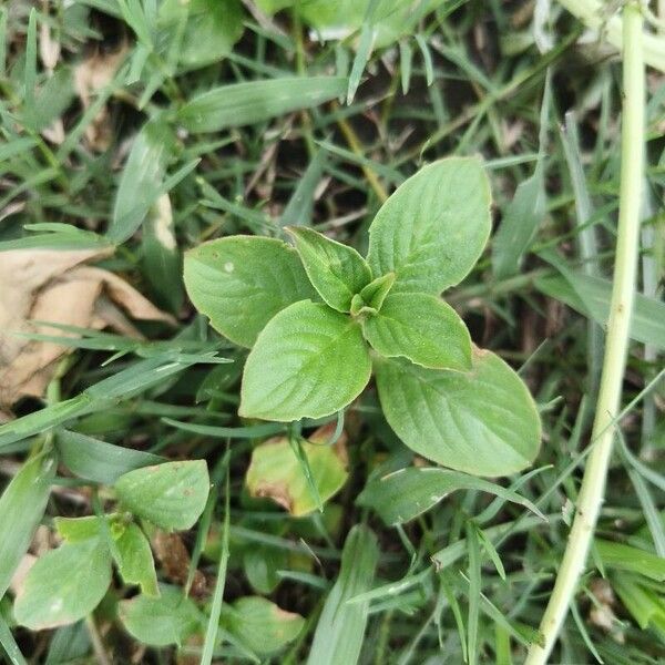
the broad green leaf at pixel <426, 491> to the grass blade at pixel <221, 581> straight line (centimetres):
5.0
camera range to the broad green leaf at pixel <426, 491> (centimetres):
26.4
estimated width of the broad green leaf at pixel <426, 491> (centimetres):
1.0
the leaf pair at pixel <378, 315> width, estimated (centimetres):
7.9
